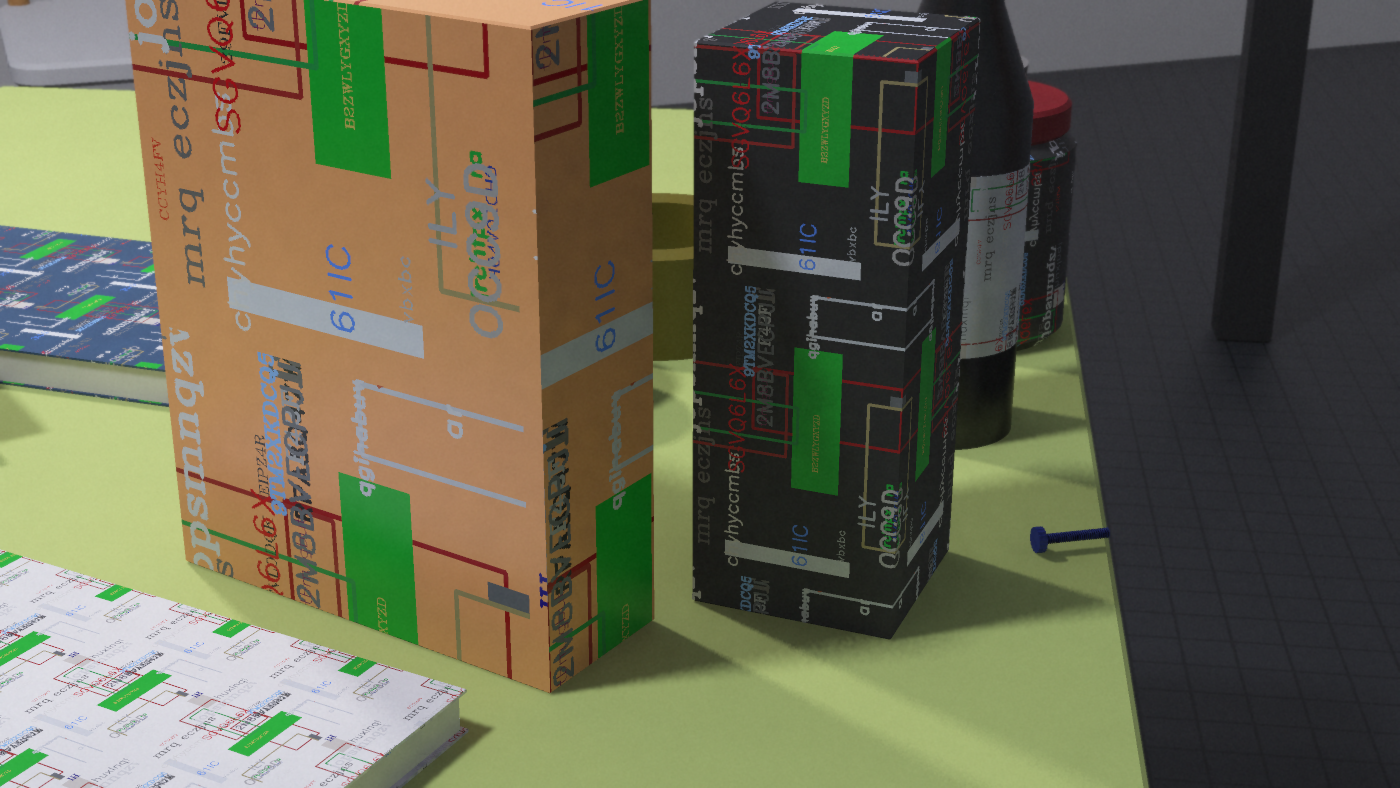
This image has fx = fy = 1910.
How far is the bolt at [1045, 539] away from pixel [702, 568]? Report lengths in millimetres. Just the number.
129
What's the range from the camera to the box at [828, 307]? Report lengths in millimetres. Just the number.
601
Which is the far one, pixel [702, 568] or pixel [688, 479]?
pixel [688, 479]
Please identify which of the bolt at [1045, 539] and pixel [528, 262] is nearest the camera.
pixel [528, 262]
